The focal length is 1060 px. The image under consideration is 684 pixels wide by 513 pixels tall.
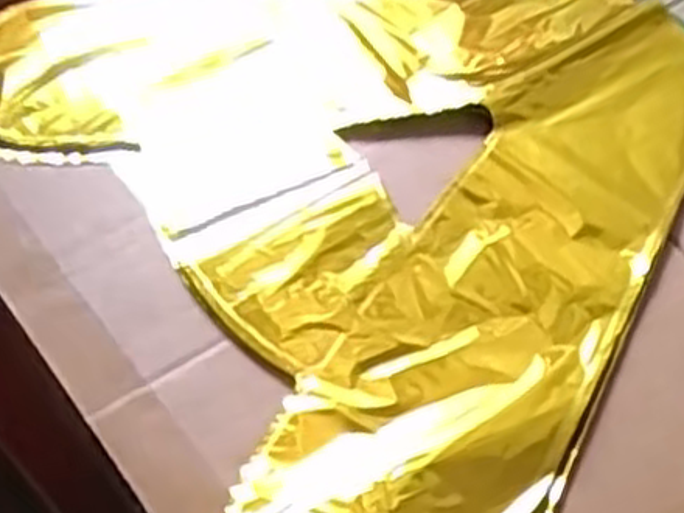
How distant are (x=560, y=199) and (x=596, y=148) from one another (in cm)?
3.9

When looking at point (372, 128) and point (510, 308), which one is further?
point (372, 128)

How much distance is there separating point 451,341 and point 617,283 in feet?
0.26

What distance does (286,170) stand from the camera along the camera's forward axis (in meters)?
0.53

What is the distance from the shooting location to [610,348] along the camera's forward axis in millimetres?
434

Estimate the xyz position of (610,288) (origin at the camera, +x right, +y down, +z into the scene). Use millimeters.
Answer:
(117, 14, 457)

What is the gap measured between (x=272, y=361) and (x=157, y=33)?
0.23 metres

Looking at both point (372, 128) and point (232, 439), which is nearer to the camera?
point (232, 439)

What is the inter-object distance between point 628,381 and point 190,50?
0.30 m

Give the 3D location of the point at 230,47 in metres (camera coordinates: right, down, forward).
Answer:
(-0.055, -0.107, 0.576)

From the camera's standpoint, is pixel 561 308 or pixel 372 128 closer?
pixel 561 308

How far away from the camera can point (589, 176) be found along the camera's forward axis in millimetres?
494

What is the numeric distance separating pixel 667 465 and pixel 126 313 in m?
0.24

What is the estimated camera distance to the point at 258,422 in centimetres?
43.2

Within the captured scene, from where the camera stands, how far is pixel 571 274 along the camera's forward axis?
1.533 feet

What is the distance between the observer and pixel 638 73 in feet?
1.79

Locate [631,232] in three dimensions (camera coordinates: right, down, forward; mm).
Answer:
(131, -11, 473)

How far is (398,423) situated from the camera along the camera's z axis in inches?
16.34

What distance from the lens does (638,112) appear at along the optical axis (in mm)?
529

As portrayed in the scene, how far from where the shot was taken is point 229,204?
525 millimetres
